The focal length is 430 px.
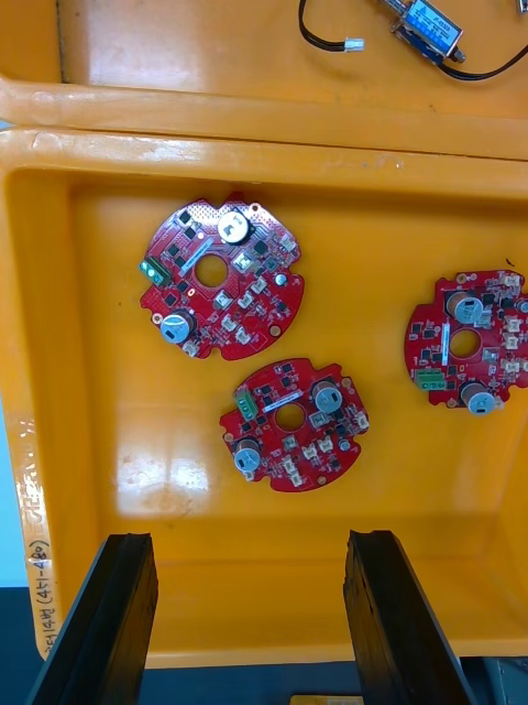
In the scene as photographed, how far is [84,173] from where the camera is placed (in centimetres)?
17.8

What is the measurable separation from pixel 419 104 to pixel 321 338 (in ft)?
0.46

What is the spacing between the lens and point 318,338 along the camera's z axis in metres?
0.27

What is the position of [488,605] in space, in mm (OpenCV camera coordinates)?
(168, 188, 305)

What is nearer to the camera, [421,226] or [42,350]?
[42,350]

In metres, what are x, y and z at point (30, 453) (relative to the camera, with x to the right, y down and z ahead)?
(-0.108, 0.054, 0.208)

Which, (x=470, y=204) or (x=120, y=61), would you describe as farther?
(x=470, y=204)

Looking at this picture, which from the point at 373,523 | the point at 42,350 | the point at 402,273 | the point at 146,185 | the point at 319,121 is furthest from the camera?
the point at 373,523

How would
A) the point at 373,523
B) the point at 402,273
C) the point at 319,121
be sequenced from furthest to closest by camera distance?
the point at 373,523
the point at 402,273
the point at 319,121

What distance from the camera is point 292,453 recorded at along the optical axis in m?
0.28

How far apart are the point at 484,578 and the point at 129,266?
34.1 cm

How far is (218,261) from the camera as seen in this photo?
0.25m

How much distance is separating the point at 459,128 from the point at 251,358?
162 mm

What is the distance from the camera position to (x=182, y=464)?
29.4cm

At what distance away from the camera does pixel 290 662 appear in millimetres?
272

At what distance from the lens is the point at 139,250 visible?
24.5 centimetres

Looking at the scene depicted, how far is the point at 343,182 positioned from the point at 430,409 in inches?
7.07

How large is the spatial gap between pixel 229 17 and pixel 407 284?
172 mm

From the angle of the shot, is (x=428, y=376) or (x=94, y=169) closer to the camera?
(x=94, y=169)

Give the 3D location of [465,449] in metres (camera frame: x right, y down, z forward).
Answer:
(0.152, 0.077, 0.307)

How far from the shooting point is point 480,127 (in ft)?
0.58

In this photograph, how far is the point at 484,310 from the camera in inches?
10.30

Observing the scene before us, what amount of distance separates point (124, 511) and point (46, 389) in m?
0.13
